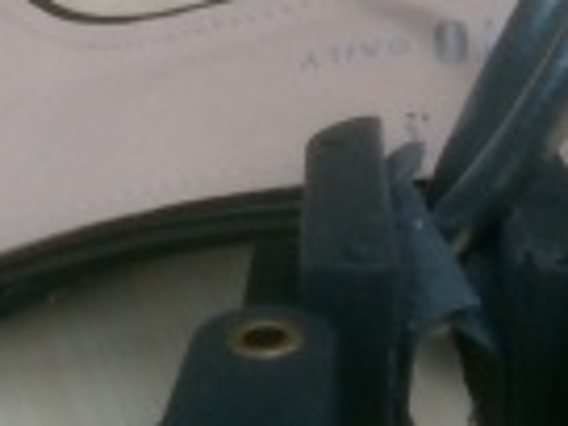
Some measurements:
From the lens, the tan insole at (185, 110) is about 147 mm away.
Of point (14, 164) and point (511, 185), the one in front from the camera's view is point (511, 185).
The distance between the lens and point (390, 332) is 77 mm.
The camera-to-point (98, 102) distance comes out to 154 mm.
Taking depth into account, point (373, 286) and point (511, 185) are 21 mm apart.
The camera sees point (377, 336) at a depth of 77 mm.
